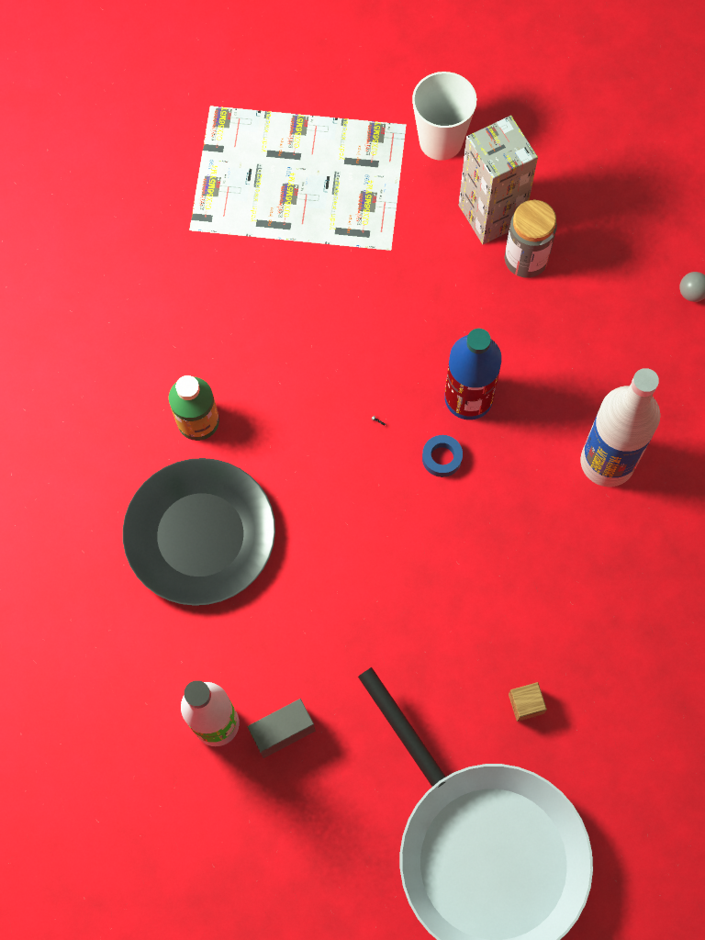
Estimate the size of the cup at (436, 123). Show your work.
True span ~ 12.4 cm
Edge pixels: (426, 154), (453, 73)
Apparent span = sqrt((453 - 426)**2 + (154 - 73)**2) = 85 px
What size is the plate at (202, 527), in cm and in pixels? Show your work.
True span ~ 20.5 cm
Edge pixels: (145, 585), (252, 478)
Apparent span = sqrt((252 - 145)**2 + (585 - 478)**2) = 151 px
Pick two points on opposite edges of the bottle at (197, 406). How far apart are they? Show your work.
True span ~ 5.6 cm
Edge pixels: (174, 414), (214, 401)
Apparent span = sqrt((214 - 174)**2 + (414 - 401)**2) = 42 px
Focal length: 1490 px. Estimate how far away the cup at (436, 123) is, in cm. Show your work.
Distance = focal length * true span / apparent span = 1490 * 12.4 / 85 = 217.4 cm
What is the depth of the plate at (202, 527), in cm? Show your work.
Distance = focal length * true span / apparent span = 1490 * 20.5 / 151 = 202.3 cm
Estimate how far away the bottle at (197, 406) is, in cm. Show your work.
Distance = focal length * true span / apparent span = 1490 * 5.6 / 42 = 198.7 cm
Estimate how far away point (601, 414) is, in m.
1.88
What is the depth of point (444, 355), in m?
2.11
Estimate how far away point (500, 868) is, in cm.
188.8
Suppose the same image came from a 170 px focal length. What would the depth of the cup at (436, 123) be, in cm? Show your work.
Distance = focal length * true span / apparent span = 170 * 12.4 / 85 = 24.8 cm
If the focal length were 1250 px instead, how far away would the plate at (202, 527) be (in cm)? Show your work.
Distance = focal length * true span / apparent span = 1250 * 20.5 / 151 = 169.7 cm
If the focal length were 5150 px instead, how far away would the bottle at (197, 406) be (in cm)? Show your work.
Distance = focal length * true span / apparent span = 5150 * 5.6 / 42 = 686.7 cm
